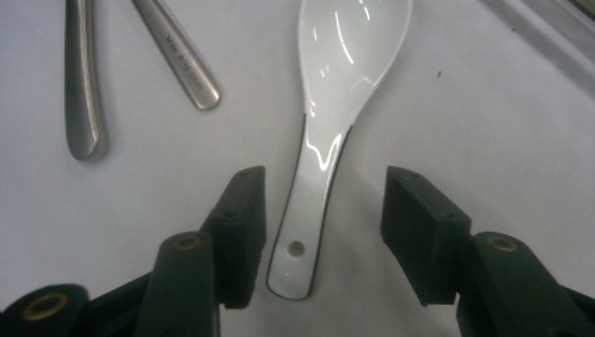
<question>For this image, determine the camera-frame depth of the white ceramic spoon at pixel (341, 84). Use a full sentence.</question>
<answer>The camera sees the white ceramic spoon at pixel (341, 84) at a depth of 4.7 in.</answer>
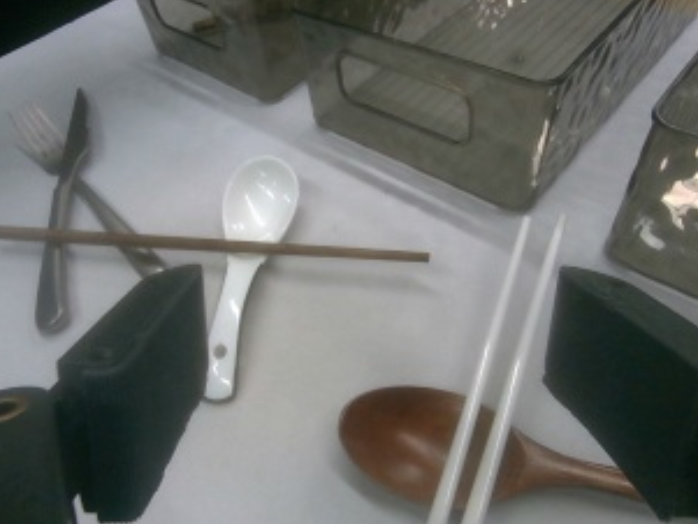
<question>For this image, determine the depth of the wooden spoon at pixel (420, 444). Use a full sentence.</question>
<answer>The camera sees the wooden spoon at pixel (420, 444) at a depth of 7.1 in.</answer>
